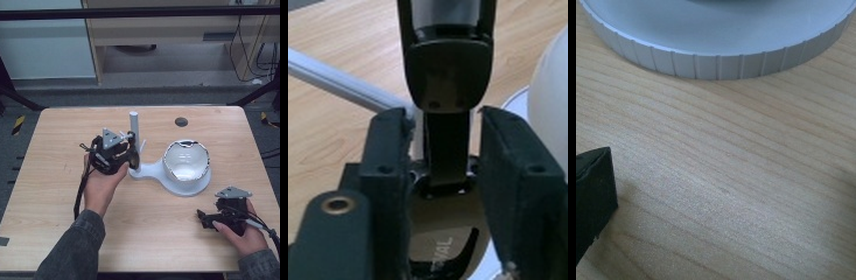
1. Camera-wise, the point at x=466, y=243 or the black key fob at x=442, y=71, which is closer?
That would be the black key fob at x=442, y=71.
2. Camera-wise, the point at x=425, y=249 or the point at x=461, y=190, which is closer?
That would be the point at x=461, y=190.
3. Camera-wise, the point at x=431, y=74 or the point at x=468, y=197, which is closer?
That would be the point at x=431, y=74.
4. Camera-wise, the point at x=394, y=73 or the point at x=478, y=17, which is closer?
That would be the point at x=478, y=17.
5. How far from the point at x=468, y=197 is the black key fob at x=442, y=71?
I get 4.5cm.
6. Give an estimate of the distance between the point at x=466, y=243 and the point at x=425, y=249.
Roughly 1.9cm in a straight line.
